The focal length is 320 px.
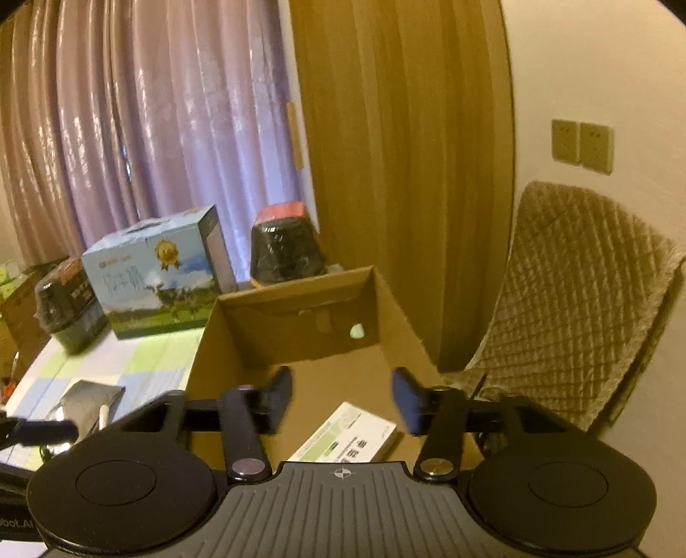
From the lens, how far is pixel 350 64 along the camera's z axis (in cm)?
53.0

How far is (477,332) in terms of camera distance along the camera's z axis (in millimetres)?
944

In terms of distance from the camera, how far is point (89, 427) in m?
0.330

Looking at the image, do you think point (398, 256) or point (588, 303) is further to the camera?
point (398, 256)

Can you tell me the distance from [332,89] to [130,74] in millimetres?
1266

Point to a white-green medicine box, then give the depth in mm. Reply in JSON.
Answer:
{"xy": [352, 438], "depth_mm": 315}

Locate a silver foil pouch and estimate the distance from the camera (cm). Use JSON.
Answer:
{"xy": [86, 399], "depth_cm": 36.0}

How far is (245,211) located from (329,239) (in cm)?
89.4

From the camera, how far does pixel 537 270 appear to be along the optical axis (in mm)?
601

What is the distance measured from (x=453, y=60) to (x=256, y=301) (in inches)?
25.92

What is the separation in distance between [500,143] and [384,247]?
40.0 cm

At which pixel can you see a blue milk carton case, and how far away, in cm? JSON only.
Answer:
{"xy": [159, 275], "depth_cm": 51.3}

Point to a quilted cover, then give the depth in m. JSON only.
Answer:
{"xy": [579, 301], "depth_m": 0.480}

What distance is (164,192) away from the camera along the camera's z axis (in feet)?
4.324

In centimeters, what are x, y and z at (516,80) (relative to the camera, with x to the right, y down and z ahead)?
(42.1, -52.1, 55.8)

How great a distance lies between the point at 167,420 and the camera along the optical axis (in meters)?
0.070

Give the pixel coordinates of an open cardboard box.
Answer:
(206, 344)

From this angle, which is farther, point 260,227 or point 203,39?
point 203,39

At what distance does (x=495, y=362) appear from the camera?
2.544 feet

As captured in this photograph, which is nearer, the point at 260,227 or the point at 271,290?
the point at 271,290

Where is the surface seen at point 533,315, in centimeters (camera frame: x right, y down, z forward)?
(42.7, 4.3, 62.6)

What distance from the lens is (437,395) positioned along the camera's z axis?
9.5 cm
